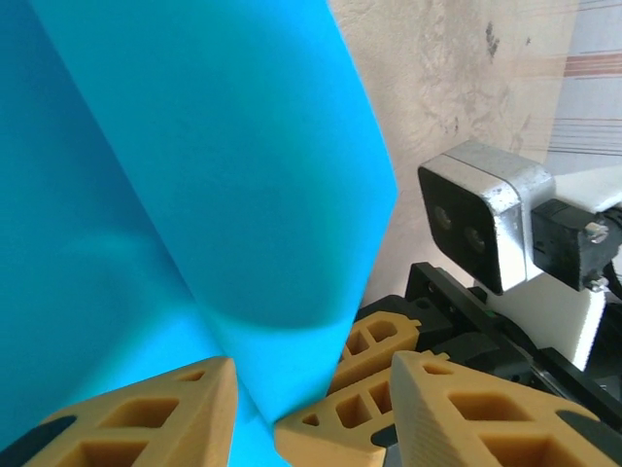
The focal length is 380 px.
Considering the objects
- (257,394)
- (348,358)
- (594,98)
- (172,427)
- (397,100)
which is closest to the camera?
(172,427)

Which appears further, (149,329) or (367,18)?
(367,18)

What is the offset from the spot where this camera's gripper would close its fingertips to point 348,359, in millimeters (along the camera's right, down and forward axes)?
(15, 14, 50)

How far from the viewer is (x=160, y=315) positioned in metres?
0.105

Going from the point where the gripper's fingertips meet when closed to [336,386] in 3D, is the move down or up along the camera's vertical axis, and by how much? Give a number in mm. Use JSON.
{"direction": "down", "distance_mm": 24}

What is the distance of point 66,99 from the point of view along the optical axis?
7.7cm

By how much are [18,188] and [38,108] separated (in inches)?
0.63

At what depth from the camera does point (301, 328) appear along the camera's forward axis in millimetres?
103

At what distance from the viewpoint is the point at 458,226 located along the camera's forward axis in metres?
0.129

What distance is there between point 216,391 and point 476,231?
0.090 m

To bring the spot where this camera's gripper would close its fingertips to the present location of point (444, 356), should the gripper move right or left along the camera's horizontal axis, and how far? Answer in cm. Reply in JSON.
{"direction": "right", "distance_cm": 4.7}

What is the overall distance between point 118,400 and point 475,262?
112 mm

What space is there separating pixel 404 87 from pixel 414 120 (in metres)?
0.021

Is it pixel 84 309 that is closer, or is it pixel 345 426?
pixel 84 309

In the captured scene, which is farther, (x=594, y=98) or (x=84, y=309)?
(x=594, y=98)

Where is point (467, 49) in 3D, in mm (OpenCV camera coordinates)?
(99, -112, 232)

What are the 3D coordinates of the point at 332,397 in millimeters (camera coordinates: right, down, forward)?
(9, 58, 132)

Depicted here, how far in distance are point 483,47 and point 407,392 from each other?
25.3cm

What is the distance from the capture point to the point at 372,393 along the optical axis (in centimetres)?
13.1

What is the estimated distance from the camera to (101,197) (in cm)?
8.6

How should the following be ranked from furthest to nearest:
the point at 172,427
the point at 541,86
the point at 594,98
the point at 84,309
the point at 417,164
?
the point at 594,98, the point at 541,86, the point at 417,164, the point at 84,309, the point at 172,427

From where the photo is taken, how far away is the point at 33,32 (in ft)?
0.231

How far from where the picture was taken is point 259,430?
0.140 meters

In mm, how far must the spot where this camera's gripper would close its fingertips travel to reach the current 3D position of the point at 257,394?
39

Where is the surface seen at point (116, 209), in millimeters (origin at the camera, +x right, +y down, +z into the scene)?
(-45, -5, 90)

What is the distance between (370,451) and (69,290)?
9.4 cm

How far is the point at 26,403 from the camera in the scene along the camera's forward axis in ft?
0.273
